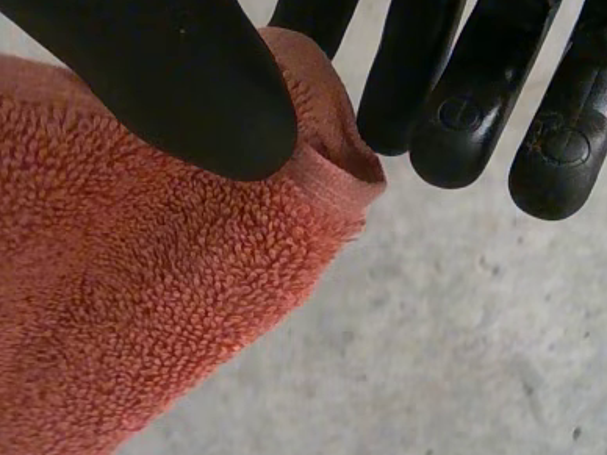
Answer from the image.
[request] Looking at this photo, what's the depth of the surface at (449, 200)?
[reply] 26.6 inches
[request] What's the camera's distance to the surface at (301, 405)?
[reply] 25.6 inches
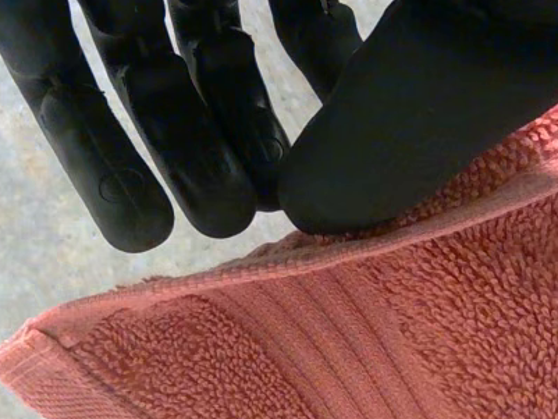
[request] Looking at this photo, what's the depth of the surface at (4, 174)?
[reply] 24.4 inches
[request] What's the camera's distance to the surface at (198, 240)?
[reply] 25.0 inches
